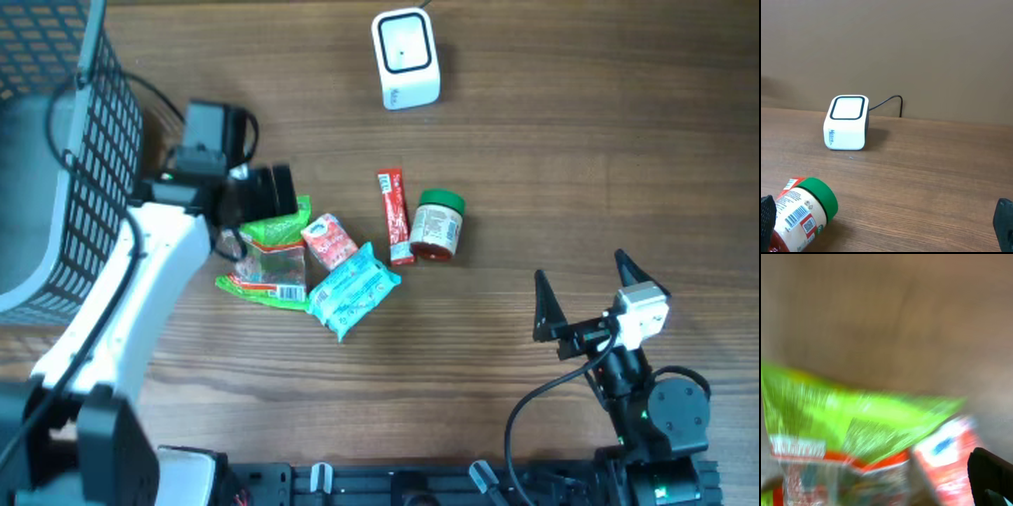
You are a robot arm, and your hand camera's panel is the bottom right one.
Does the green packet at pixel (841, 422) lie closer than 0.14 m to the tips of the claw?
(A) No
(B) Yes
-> (B)
